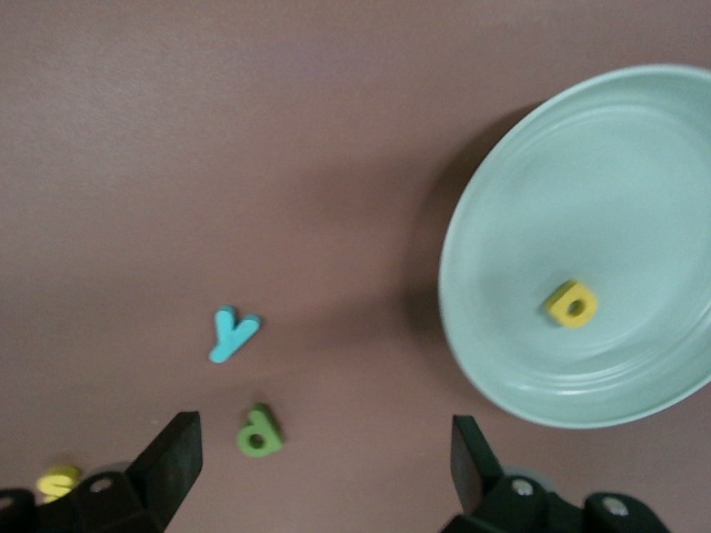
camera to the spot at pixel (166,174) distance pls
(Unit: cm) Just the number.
21.8
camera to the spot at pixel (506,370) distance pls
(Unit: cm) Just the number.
25.4
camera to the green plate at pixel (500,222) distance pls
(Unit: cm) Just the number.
23.4
